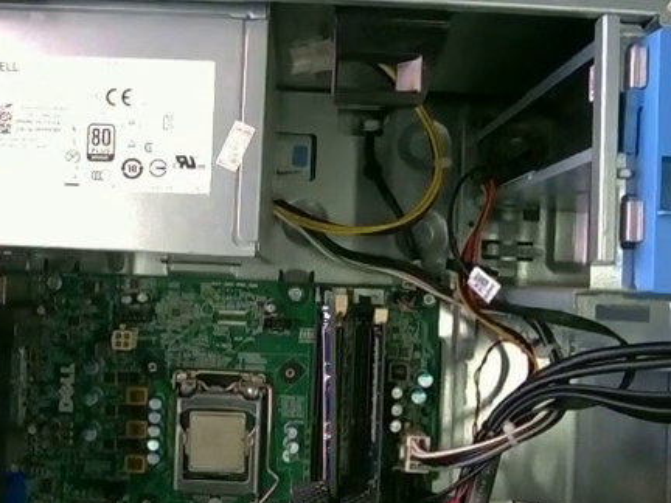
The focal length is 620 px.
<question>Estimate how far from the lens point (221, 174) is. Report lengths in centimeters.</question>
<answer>19.3cm.</answer>
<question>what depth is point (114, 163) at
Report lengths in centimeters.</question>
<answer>19.1cm.</answer>
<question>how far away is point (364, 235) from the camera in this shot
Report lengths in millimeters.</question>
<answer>342mm.</answer>
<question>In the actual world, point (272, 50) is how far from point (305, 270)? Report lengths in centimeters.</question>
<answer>15.7cm.</answer>
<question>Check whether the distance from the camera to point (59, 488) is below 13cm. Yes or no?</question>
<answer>No.</answer>
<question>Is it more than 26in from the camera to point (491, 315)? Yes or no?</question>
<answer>No.</answer>
